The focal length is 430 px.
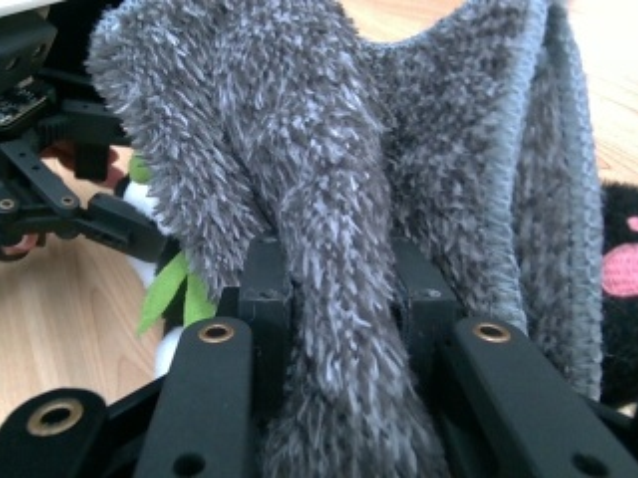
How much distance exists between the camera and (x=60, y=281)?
0.912ft

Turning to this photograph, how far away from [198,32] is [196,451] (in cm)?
9.9

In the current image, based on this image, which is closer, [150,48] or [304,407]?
[304,407]

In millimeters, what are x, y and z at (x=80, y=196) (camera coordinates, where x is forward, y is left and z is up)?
(330, 188, 34)

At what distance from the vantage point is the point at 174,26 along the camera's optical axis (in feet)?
0.347

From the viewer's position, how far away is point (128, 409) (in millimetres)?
61

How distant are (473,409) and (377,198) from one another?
4.4cm

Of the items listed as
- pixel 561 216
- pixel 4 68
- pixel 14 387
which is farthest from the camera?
pixel 14 387

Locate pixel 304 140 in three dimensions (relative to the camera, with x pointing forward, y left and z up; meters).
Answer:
(0.094, 0.003, 0.021)

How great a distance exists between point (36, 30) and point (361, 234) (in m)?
0.196

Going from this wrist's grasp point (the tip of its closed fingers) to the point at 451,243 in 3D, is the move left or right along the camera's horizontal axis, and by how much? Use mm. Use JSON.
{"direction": "right", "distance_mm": 29}

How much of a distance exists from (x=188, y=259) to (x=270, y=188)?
0.102 ft

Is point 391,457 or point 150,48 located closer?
point 391,457

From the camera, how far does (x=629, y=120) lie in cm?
27.4

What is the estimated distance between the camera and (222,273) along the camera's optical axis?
10.1cm

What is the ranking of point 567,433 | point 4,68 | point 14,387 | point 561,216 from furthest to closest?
point 14,387
point 4,68
point 561,216
point 567,433

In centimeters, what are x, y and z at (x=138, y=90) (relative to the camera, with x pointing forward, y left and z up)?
(10.4, 4.4, 3.7)

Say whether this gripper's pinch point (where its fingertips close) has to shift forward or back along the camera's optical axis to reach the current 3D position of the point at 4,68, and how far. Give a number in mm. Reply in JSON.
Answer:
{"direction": "forward", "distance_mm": 64}

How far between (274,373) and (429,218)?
0.059 m

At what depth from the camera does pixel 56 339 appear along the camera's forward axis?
25.0cm

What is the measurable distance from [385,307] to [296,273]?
0.061 ft

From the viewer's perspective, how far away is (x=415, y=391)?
7.2 centimetres

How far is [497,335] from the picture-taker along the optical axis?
7.3 centimetres

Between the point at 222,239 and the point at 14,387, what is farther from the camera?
the point at 14,387

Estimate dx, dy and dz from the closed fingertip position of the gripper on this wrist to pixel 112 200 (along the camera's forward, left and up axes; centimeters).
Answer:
(7.2, 9.2, 2.4)

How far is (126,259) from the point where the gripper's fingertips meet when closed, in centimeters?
21.1

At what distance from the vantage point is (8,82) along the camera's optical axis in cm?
18.7
